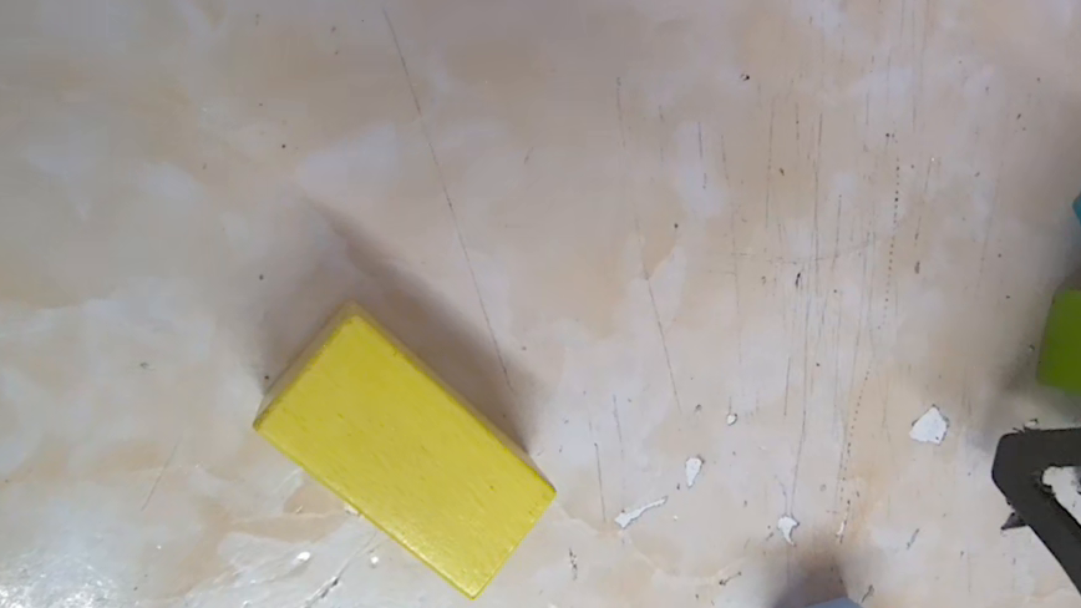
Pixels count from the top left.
how long is the yellow rectangular wooden brick seen at (365,421)
=> 5.9 centimeters
What's the depth to the yellow rectangular wooden brick seen at (365,421)?
=> 17.2 centimeters
